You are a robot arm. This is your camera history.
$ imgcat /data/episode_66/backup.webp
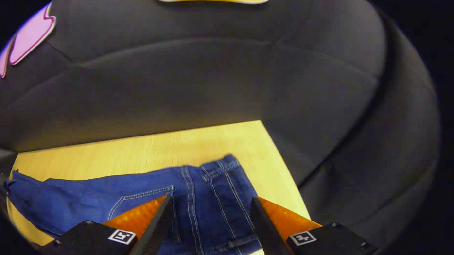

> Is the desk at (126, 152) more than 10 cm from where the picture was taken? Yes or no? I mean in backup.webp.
yes
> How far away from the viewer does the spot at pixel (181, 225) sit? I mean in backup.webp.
Maybe 16.0 cm.
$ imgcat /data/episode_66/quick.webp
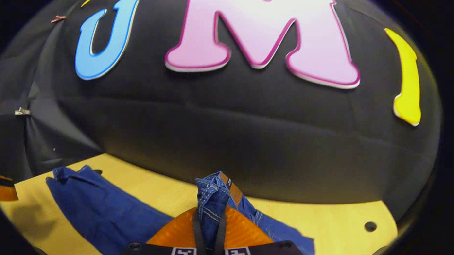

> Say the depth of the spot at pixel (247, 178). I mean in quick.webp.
I'd estimate 36.2 cm.
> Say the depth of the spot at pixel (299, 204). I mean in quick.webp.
Its depth is about 35.0 cm.
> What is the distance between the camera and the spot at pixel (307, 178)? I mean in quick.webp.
It's roughly 31.8 cm from the lens.
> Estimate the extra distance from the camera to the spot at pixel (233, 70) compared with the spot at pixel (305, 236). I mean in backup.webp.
18.9 cm behind.
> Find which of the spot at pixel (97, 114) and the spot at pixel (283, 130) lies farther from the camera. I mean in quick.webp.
The spot at pixel (97, 114) is the farther one.
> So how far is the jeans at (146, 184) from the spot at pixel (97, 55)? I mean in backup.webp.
approx 25.8 cm
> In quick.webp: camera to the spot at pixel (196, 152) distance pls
Looks like 36.7 cm.
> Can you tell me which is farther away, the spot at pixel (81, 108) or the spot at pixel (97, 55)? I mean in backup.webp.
Farther: the spot at pixel (81, 108)
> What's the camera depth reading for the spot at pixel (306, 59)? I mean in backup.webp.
23.9 cm or so.
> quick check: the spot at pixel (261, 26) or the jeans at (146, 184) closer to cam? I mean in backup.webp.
The spot at pixel (261, 26).
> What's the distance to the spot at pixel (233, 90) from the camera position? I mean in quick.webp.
Looks like 28.3 cm.
